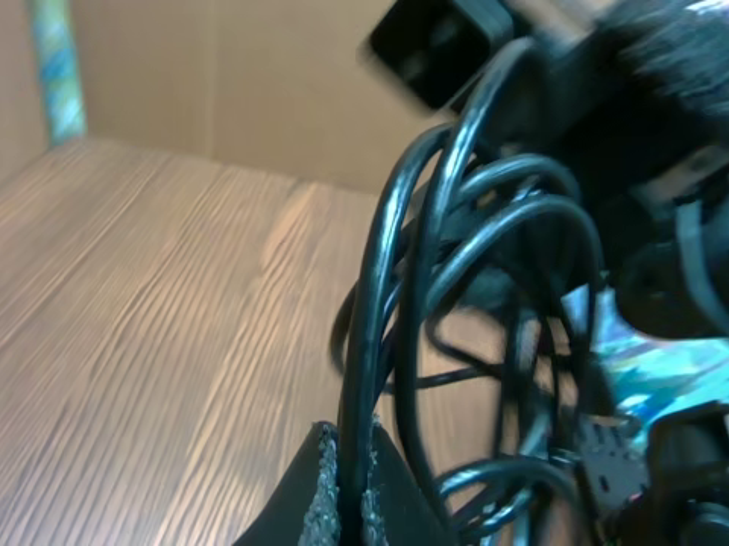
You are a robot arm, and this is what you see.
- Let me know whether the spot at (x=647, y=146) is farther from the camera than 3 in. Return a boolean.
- True
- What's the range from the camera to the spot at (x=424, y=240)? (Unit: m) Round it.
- 0.09 m
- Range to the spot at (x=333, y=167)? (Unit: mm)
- 826 mm
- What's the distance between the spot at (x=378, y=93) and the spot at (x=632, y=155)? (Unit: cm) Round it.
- 62 cm
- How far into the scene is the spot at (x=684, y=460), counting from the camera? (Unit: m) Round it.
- 0.34 m
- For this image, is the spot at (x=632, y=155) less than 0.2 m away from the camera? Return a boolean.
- True
